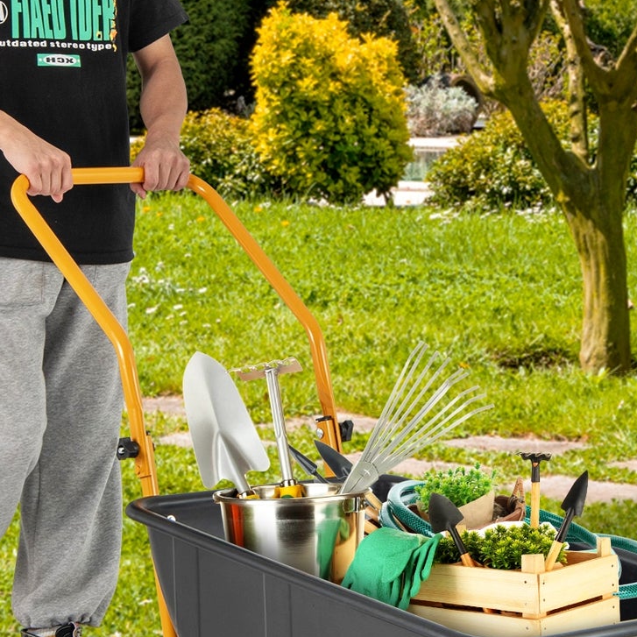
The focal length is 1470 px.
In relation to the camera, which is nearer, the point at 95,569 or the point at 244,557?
the point at 244,557

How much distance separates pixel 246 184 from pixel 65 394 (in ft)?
24.3

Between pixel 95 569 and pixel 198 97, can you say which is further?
pixel 198 97

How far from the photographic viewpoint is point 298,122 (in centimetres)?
1009

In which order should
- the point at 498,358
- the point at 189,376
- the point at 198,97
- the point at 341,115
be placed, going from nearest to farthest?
the point at 189,376 → the point at 498,358 → the point at 341,115 → the point at 198,97

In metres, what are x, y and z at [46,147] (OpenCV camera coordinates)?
(-0.47, -0.30, 2.57)

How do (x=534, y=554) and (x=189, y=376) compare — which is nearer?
(x=534, y=554)

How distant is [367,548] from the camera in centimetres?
227

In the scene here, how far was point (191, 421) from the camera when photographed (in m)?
2.64

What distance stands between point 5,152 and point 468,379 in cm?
352

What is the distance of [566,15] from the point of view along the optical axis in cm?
537

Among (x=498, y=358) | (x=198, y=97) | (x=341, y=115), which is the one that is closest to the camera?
(x=498, y=358)

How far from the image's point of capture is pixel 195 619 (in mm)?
2558

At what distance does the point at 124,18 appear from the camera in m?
3.11

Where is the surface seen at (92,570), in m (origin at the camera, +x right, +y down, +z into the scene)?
(-0.49, 0.54, 3.17)

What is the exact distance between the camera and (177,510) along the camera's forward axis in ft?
8.79

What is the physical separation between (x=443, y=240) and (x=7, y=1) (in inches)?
215

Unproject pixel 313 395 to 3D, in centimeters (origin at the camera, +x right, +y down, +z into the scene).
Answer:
(-2, 29, 555)

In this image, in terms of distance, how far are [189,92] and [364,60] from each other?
4.64 metres

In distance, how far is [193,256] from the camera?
7.71 m

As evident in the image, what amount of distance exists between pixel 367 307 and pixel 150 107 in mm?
3740

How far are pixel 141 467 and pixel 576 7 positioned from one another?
340 centimetres

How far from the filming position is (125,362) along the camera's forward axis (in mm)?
2618
